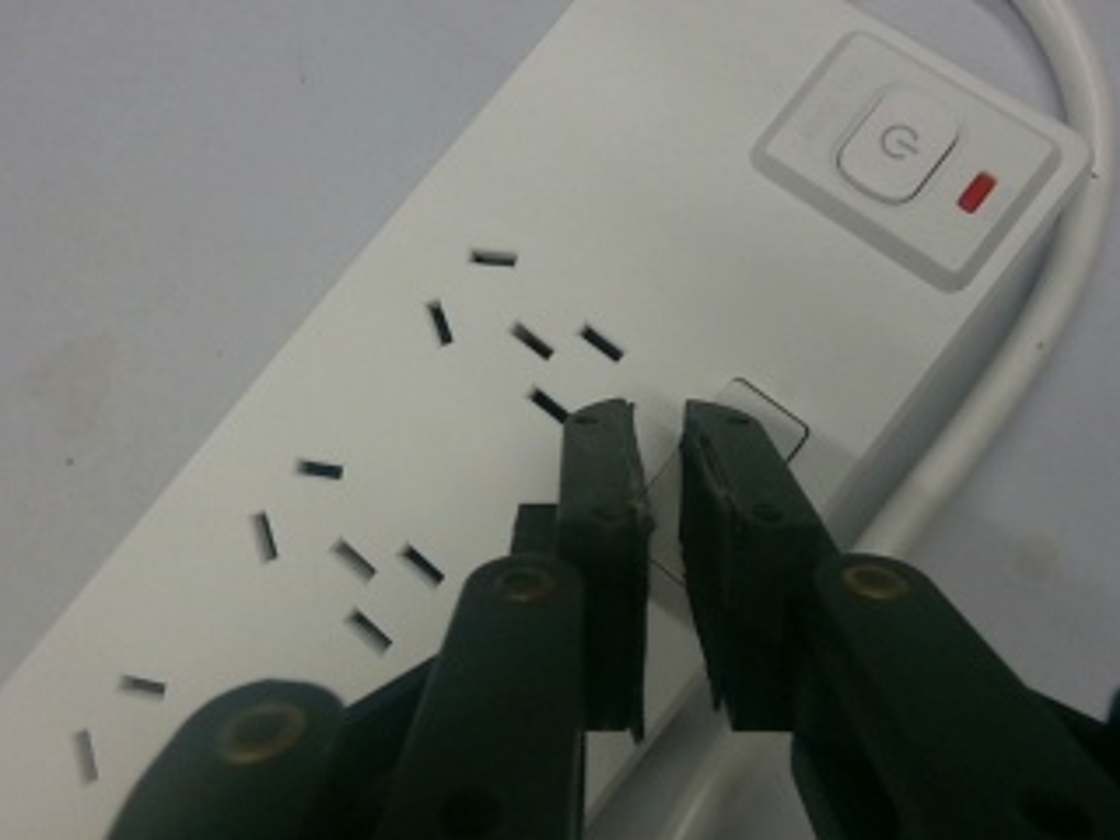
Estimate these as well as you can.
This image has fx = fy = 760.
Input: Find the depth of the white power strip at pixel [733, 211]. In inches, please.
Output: roughly 4.7 in
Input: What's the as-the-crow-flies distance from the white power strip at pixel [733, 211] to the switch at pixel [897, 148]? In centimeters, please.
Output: roughly 2.6 cm
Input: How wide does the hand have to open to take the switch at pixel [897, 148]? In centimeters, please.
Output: roughly 1.7 cm
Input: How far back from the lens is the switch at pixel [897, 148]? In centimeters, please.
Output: roughly 11.6 cm
